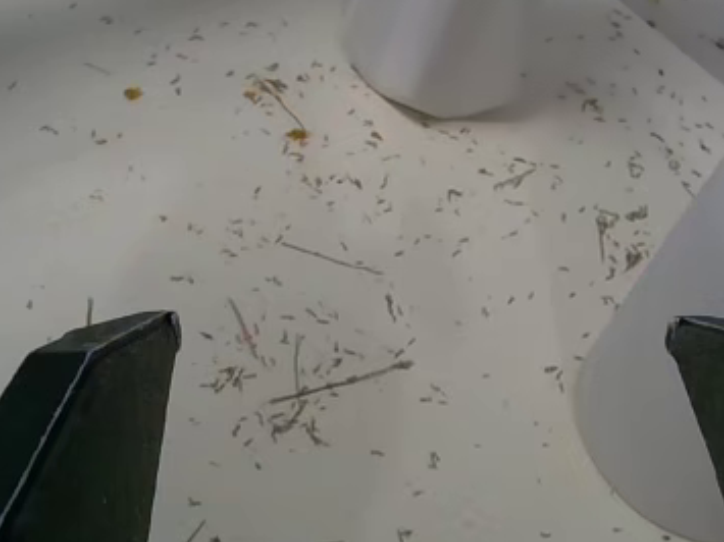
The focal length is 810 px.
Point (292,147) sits 29.8 centimetres from the camera.
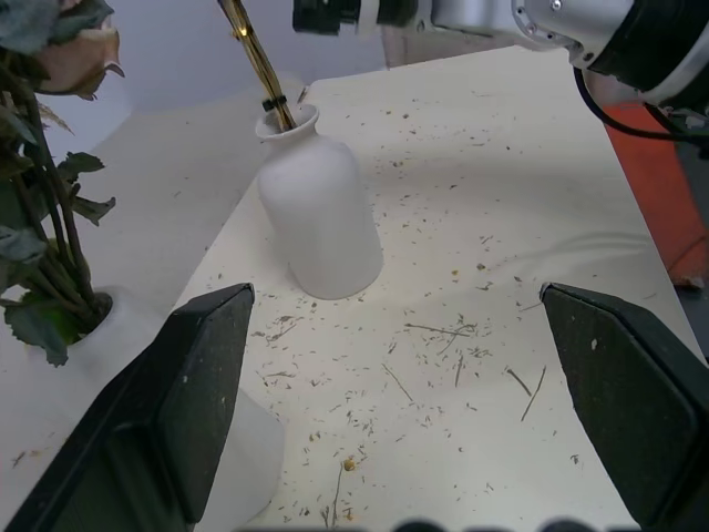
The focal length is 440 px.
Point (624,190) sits 35.9 centimetres from the camera.
